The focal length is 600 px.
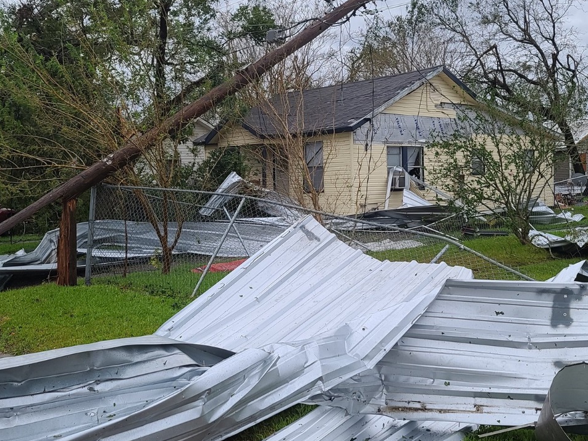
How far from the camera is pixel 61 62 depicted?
14.3 meters

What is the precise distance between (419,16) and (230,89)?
80.2 ft

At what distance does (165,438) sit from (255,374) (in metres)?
0.54

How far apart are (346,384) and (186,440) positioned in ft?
3.07

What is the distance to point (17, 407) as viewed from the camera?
256cm

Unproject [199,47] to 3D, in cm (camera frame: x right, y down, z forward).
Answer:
(-198, -366, 1264)

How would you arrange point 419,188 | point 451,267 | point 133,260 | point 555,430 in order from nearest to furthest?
point 555,430 → point 451,267 → point 133,260 → point 419,188

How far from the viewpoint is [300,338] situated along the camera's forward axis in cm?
378

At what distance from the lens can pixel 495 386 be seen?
3.11 meters

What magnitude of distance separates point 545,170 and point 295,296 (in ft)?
24.3

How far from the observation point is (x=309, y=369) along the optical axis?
3.12 m

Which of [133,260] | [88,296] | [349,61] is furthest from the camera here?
[349,61]

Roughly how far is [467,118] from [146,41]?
5517 millimetres

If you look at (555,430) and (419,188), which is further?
(419,188)

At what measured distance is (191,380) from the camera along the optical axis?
3.01m

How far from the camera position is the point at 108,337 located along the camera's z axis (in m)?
5.63

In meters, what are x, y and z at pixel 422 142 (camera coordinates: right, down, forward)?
(3.80, -2.31, 17.44)

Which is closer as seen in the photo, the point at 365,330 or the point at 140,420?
the point at 140,420

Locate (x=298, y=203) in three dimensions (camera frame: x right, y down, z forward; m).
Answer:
(0.09, -0.30, 10.60)

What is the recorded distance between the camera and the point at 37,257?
35.6 ft

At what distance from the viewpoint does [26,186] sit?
31.8 ft

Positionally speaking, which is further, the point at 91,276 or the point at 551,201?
the point at 551,201

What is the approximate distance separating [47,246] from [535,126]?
347 inches
